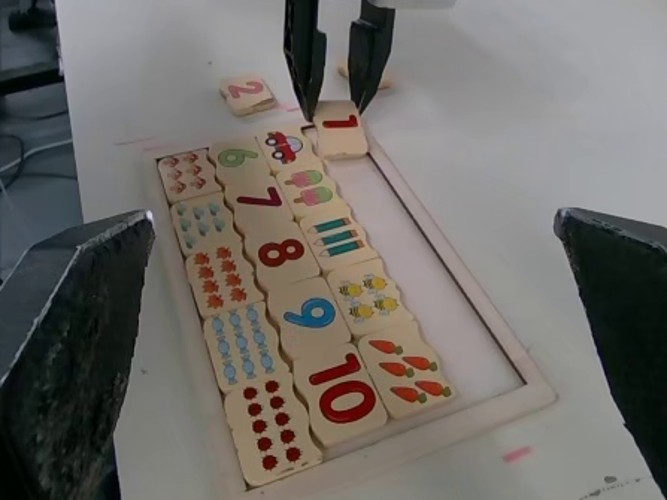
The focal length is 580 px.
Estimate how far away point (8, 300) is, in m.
0.065
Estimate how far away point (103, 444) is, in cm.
7.6
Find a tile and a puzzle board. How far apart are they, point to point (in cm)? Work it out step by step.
Tile: at (332, 375), depth ≈ 22.6 cm
Puzzle board: at (500, 385), depth ≈ 22.5 cm
Difference in the image plane ≈ 6.6 cm
Depth difference = 22.6 − 22.5 = 0.1 cm
Total distance = √(difference in the image plane² + depth difference²) = √(6.6² + 0.1²) = 6.6 cm
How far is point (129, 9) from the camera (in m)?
0.460
